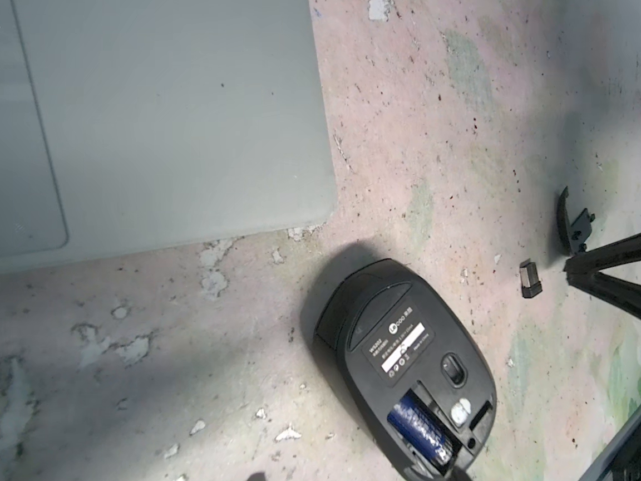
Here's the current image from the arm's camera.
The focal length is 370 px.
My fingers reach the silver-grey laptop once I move 71 mm left, 79 mm up and 42 mm forward.
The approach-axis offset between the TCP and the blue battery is 38 mm.
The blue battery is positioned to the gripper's right.
